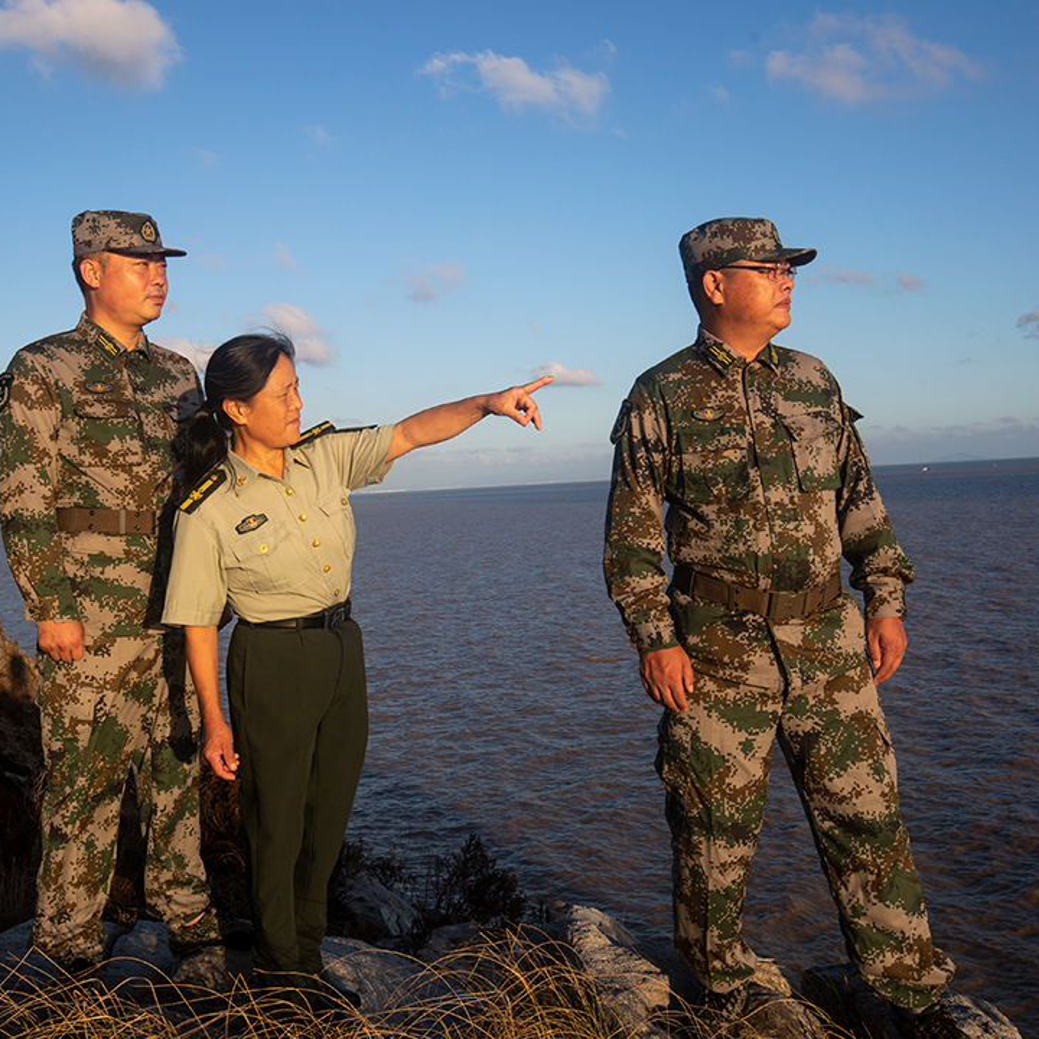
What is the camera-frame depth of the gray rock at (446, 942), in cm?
530.1
